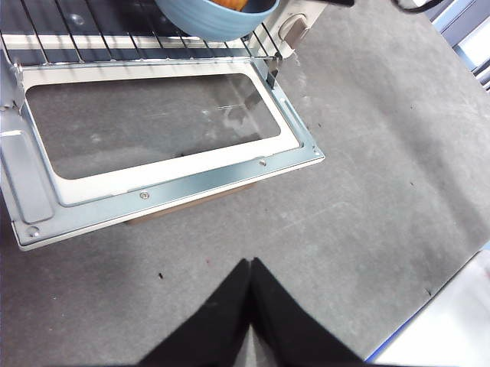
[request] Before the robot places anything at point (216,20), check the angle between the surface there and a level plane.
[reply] About 76 deg.
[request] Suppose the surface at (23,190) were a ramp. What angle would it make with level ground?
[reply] About 1 deg.
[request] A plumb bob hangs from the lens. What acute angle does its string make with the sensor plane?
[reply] About 50 deg.
